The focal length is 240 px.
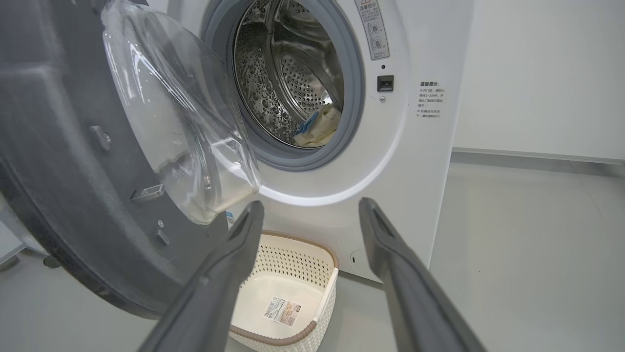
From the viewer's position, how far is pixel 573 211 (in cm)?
68.8

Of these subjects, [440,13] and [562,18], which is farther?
[562,18]

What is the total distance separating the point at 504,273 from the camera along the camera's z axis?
55.8cm

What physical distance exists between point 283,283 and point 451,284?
40.1cm

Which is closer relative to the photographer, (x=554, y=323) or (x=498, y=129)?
(x=554, y=323)

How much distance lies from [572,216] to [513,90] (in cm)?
42.8

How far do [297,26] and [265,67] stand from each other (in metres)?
0.143

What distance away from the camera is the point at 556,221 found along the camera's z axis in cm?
66.6

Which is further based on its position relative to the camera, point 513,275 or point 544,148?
point 544,148

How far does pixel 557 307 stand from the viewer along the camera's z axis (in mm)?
472

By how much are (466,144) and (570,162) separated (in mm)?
396

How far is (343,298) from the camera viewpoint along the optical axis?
1.828 ft

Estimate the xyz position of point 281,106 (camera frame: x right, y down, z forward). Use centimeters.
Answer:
(-8.9, -20.4, 73.5)

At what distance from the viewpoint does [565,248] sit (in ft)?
1.931

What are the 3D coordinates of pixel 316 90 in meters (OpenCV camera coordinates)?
(0.018, -0.248, 0.723)

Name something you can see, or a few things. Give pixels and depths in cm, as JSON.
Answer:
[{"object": "paper label", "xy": [282, 310], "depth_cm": 54.7}, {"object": "basket", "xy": [288, 259], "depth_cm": 59.9}]

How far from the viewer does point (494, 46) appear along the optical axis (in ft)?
2.418

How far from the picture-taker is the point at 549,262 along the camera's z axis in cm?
56.3
